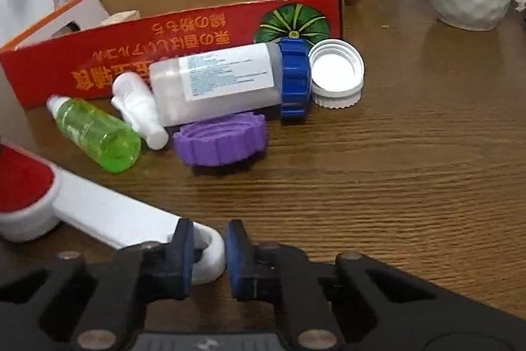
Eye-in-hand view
**Question:** What does the white bottle located at (209, 85) measure across (cm)?
**Answer:** 4.1

**Question:** What's the real length of the white bottle located at (209, 85), longest dimension (cm)?
**Answer:** 8.2

**Question:** I want to know how far the white bottle located at (209, 85) is from the camera. Use cm.
**Answer:** 22.9

